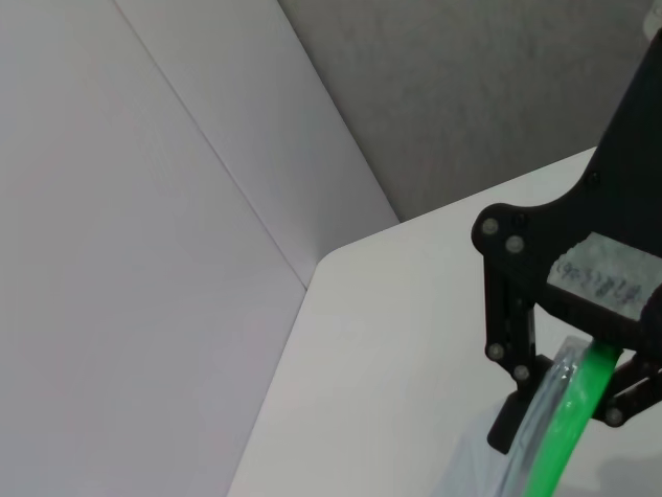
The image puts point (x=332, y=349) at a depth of sixty-one centimetres.
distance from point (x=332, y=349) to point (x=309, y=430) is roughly ten centimetres
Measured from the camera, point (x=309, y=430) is fifty-three centimetres away.
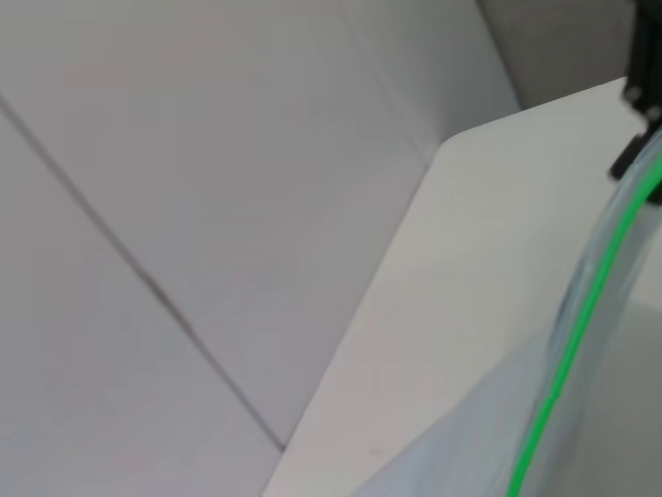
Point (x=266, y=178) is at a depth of fifty-two centimetres.
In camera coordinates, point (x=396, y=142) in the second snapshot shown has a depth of sixty-nine centimetres.
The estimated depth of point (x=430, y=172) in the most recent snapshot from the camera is seventy-three centimetres.
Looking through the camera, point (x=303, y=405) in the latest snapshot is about fifty-one centimetres away.
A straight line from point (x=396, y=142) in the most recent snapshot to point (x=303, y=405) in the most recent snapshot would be thirty-two centimetres long.
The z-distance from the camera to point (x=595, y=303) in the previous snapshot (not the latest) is twenty-one centimetres.
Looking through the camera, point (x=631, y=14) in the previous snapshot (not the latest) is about eighty-four centimetres away.
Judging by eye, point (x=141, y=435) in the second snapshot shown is thirty-eight centimetres from the camera.
